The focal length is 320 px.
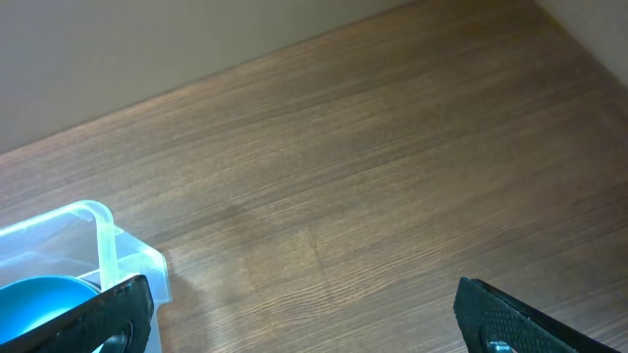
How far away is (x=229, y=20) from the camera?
0.433m

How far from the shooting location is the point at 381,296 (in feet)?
1.170

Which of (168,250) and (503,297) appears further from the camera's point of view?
(168,250)

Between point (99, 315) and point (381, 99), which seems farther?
point (381, 99)

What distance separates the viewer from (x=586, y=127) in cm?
42.0

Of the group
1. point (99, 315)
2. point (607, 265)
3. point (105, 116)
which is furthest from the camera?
point (105, 116)

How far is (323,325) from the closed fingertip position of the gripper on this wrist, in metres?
0.286

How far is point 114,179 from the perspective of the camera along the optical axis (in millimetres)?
442

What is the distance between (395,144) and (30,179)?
520mm

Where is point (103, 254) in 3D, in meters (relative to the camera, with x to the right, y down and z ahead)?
(-0.172, 0.065, 0.261)

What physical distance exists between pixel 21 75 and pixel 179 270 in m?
0.308

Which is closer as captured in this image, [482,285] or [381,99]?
[482,285]

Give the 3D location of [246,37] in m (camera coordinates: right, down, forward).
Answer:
(-0.095, -0.204, 0.469)

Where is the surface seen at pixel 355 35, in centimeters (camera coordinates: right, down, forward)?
(7.2, -22.7, 51.5)

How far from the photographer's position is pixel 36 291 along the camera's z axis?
0.327 metres

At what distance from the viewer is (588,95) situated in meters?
0.439

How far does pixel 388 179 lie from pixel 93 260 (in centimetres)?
36.2

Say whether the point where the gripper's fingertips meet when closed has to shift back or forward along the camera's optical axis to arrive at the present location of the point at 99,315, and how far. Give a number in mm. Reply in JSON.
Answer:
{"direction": "back", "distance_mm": 24}

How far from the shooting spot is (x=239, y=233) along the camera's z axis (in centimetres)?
39.8

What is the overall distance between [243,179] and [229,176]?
0.022 metres

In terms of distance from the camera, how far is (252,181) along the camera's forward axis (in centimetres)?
42.5

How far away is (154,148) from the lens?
1.502ft

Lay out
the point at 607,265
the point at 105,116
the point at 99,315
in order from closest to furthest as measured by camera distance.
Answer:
the point at 99,315 < the point at 607,265 < the point at 105,116

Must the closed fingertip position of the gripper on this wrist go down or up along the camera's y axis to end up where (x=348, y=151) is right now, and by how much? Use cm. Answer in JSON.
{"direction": "up", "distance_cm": 6.7}

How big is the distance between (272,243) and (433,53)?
0.373m

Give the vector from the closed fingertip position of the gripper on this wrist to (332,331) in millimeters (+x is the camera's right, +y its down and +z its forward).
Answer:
(23, 136, 251)

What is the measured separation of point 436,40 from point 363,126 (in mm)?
196
